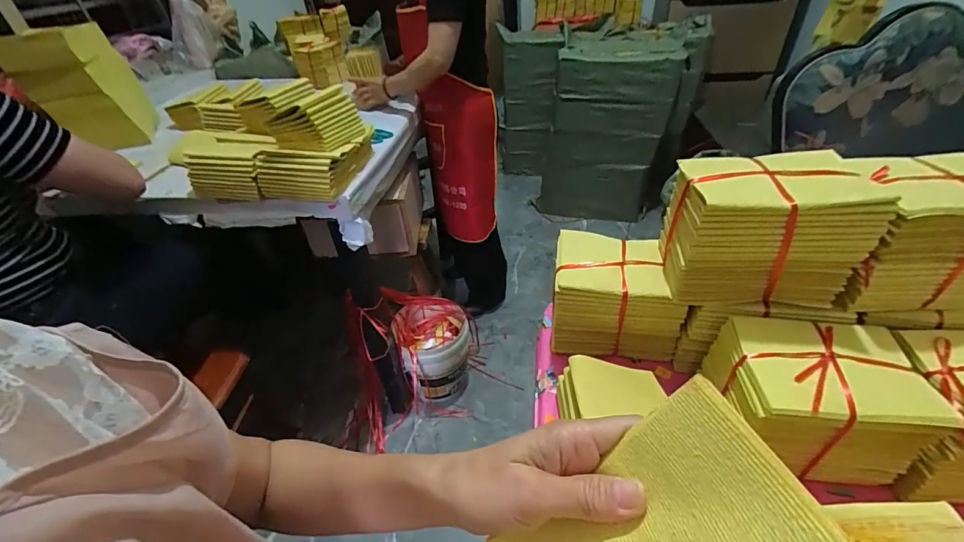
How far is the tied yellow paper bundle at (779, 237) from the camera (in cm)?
47.1
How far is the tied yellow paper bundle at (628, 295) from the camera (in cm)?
58.8
